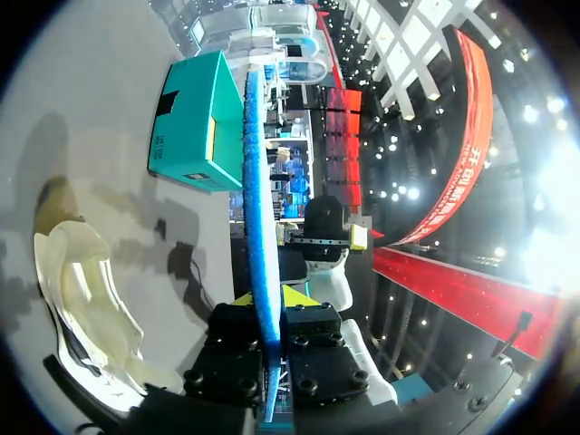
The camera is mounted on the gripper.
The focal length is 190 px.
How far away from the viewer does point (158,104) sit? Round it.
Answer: I'd estimate 0.3m.
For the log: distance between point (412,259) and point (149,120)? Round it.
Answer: approx 5.3m
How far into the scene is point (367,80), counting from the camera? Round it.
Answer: 5.8m, roughly.
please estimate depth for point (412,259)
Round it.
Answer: Looks like 4.0m.
